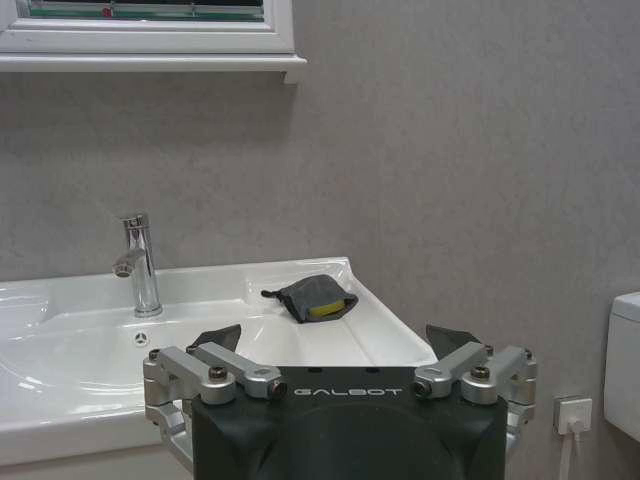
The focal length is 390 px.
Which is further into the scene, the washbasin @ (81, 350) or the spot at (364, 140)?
the spot at (364, 140)
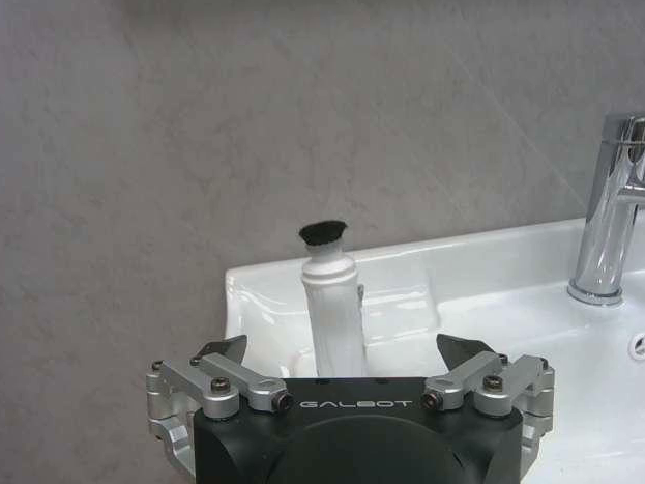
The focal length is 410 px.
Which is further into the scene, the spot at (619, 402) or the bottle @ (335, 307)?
the spot at (619, 402)
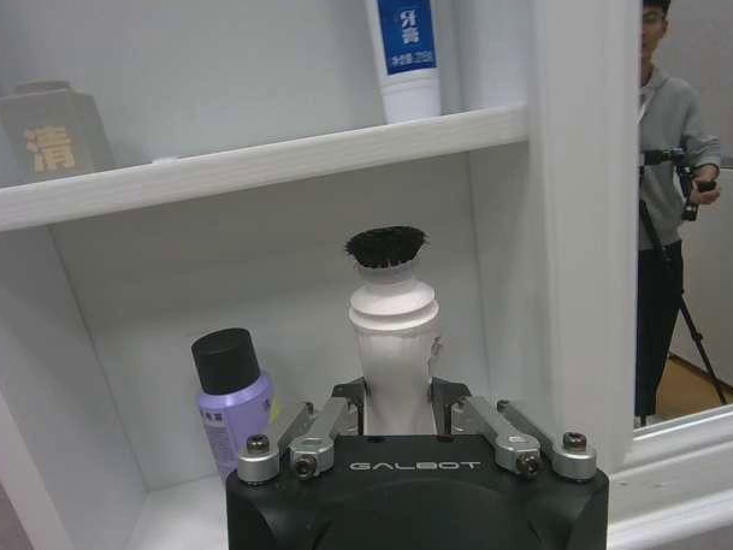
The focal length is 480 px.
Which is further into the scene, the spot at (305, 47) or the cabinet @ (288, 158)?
the spot at (305, 47)
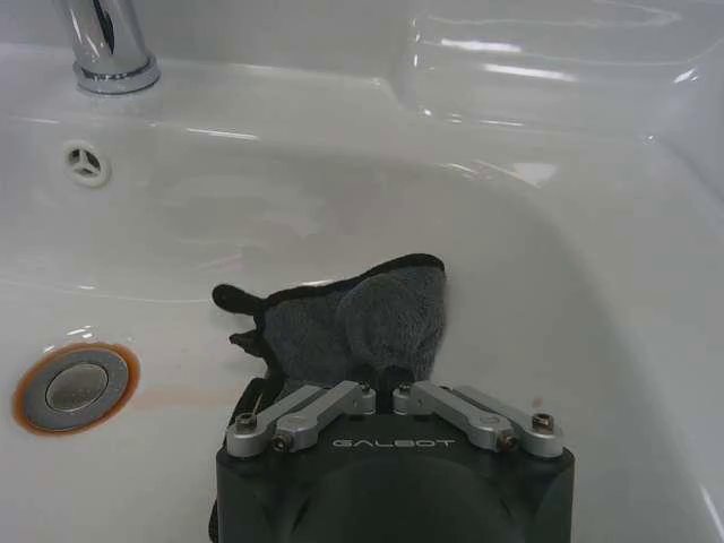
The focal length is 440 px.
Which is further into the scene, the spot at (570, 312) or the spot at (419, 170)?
the spot at (419, 170)
